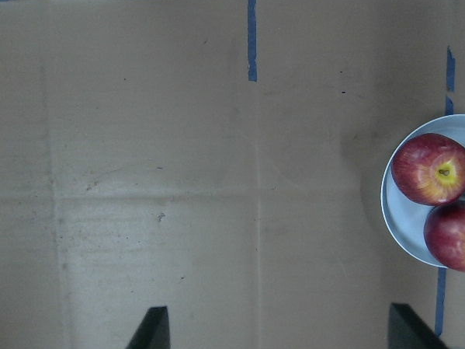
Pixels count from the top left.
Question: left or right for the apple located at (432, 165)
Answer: Right

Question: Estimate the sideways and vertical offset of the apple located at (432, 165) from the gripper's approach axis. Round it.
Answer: Right: 17 centimeters; up: 5 centimeters

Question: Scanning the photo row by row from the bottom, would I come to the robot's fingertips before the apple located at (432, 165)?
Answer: Yes

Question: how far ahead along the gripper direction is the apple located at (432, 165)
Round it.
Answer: 22 centimeters

